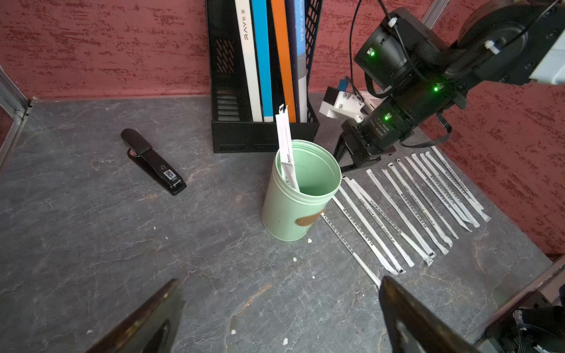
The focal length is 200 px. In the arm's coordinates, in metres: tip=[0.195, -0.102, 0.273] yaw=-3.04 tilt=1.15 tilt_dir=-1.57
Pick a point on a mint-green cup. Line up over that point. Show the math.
Mint-green cup: at (289, 205)
Where the gripper would land: (245, 325)
Offset right in the picture ≈ 0.045 m
Offset up in the picture ≈ 0.131 m
Picture right, in the arm's axes = (cos(yaw), sin(yaw)) = (cos(-3.04), sin(-3.04)) = (-0.995, -0.101)
Picture up, in the arm's axes = (-sin(yaw), cos(yaw)) = (0.101, -0.995)
Move = offset right × picture right + offset up × picture up = 0.045 × (-0.995, -0.101) + 0.131 × (0.101, -0.995) = (-0.032, -0.135) m
Target = tip + move = (0.195, -0.102) + (-0.032, -0.135) = (0.163, -0.237) m
Distance to move = √((-0.032)² + (-0.135)²) = 0.139 m
Lined up already (within 0.02 m)? 0.139 ≥ 0.02, so no
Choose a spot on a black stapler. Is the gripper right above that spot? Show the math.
Black stapler: at (142, 153)
Where the gripper would land: (245, 325)
Offset right in the picture ≈ -0.224 m
Offset up in the picture ≈ 0.247 m
Picture right, in the arm's axes = (cos(yaw), sin(yaw)) = (cos(-3.04), sin(-3.04)) = (-0.995, -0.101)
Picture up, in the arm's axes = (-sin(yaw), cos(yaw)) = (0.101, -0.995)
Move = offset right × picture right + offset up × picture up = -0.224 × (-0.995, -0.101) + 0.247 × (0.101, -0.995) = (0.248, -0.223) m
Target = tip + move = (0.195, -0.102) + (0.248, -0.223) = (0.443, -0.325) m
Distance to move = √(0.248² + (-0.223)²) = 0.334 m
Lined up (within 0.02 m)? 0.334 ≥ 0.02, so no
